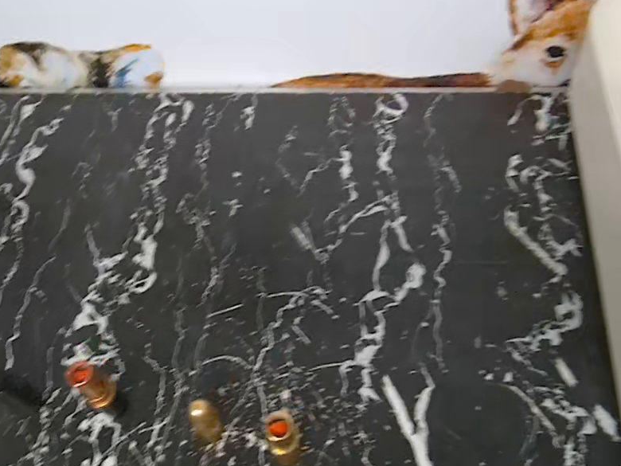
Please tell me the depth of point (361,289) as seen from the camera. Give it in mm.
Approx. 417 mm.
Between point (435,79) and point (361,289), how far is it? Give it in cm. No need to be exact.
Approx. 23 cm.
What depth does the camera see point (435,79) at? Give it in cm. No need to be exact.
Approx. 54 cm.
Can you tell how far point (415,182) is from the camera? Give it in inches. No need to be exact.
Approx. 18 in.
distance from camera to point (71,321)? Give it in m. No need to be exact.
Approx. 0.41 m.
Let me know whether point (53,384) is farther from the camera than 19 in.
No.
